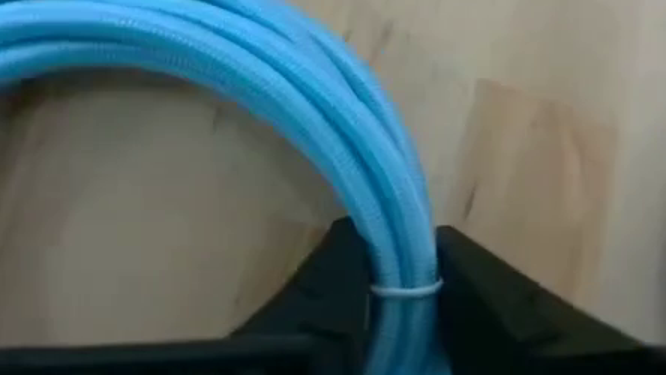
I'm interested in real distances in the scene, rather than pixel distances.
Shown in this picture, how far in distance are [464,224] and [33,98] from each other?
10.1 cm

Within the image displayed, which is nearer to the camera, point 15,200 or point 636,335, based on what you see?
point 15,200

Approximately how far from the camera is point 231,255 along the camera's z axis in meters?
0.109

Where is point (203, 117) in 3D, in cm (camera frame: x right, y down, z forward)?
(-2.9, -1.6, 11.1)

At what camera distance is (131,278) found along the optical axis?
0.346ft

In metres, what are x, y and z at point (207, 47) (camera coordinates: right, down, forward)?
(-0.022, -0.025, 0.085)

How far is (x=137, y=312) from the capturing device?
10.5 cm

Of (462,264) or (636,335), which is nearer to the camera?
(462,264)

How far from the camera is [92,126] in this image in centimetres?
10.7

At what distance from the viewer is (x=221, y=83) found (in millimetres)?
90

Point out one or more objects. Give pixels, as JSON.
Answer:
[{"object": "thin white tie", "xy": [402, 290]}]

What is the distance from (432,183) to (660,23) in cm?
8.8

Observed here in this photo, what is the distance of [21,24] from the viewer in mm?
85

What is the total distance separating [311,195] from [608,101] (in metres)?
0.087

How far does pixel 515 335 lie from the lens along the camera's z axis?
60 mm

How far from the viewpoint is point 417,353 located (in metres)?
0.092

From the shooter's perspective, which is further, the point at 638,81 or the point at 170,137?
the point at 638,81

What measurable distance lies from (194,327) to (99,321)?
0.062 feet
